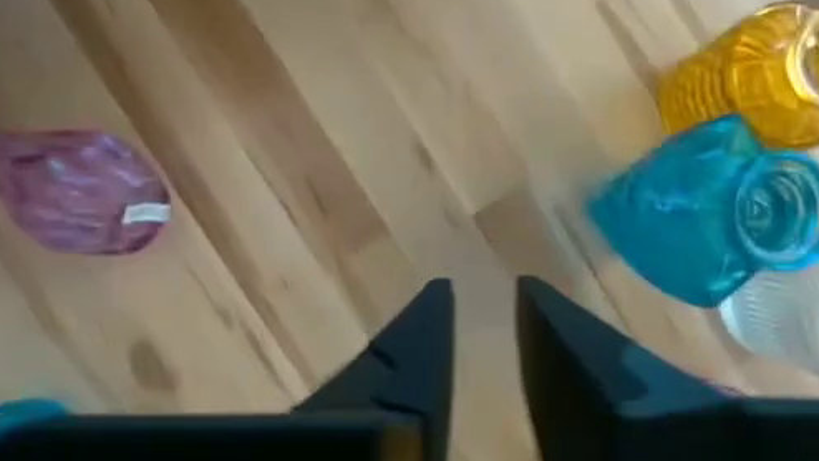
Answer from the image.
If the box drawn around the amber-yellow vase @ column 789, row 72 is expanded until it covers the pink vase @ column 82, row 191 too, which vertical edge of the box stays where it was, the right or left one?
Right

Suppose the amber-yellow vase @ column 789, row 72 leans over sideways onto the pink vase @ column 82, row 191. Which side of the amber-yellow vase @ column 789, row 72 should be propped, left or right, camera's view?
Left

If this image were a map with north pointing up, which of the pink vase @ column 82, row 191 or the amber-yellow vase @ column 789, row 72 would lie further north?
The amber-yellow vase

